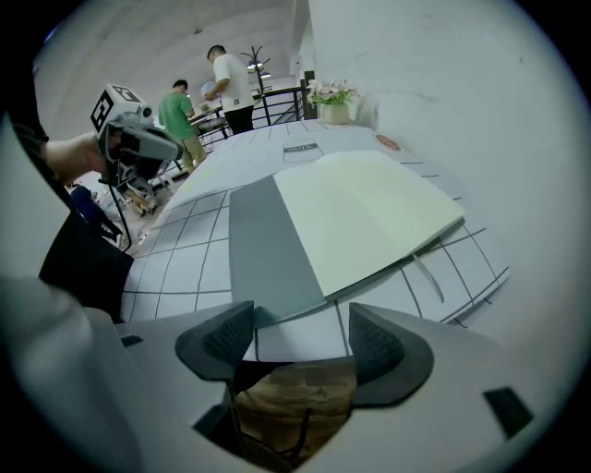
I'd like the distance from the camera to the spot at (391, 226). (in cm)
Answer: roughly 13.5 centimetres
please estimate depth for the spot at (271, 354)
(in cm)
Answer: roughly 8.9 centimetres
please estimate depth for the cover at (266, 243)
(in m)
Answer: roughly 0.154 metres
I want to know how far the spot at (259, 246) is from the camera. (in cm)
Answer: roughly 15.3 centimetres
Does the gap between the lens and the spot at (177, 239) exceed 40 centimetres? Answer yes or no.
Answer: no
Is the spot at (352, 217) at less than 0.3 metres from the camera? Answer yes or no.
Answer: yes
